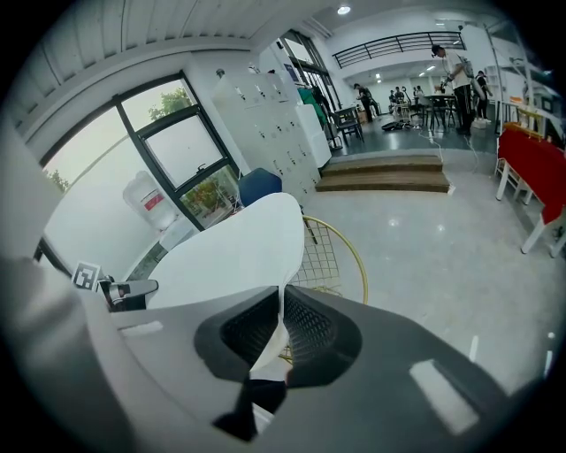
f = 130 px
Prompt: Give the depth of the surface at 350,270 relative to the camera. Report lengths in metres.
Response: 0.94 m

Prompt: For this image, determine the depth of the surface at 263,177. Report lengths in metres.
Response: 1.26 m

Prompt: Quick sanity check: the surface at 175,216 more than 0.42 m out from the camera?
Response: Yep

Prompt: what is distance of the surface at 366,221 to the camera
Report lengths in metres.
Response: 1.21 m

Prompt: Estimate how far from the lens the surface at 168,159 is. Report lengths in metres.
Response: 1.19 m

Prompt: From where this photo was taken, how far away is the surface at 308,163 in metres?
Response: 1.86 m

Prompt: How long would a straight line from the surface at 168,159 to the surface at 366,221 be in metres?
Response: 2.29 m

